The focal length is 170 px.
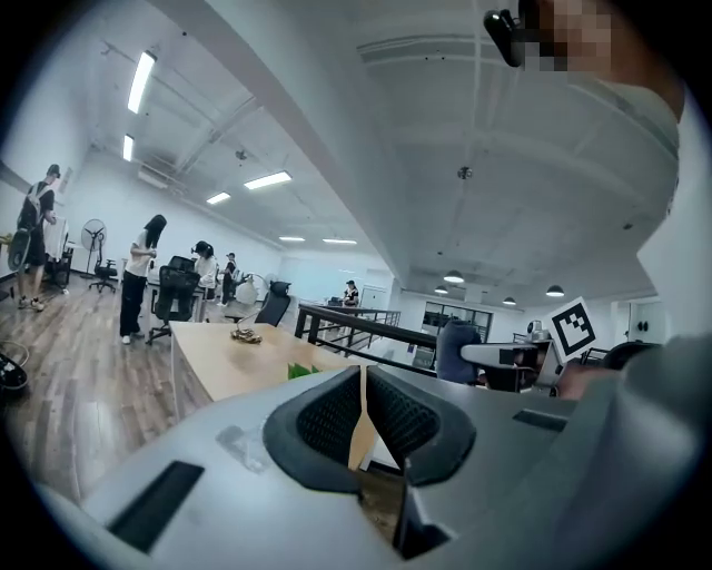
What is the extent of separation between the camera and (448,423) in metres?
0.05

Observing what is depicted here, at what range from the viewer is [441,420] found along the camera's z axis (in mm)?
53

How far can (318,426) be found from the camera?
0.07 metres

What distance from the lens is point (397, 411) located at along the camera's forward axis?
0.07 metres

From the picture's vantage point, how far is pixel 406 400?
0.235ft

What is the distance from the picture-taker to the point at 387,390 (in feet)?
0.28

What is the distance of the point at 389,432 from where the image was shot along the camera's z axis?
0.254ft

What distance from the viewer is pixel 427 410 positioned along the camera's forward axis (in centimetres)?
6.0
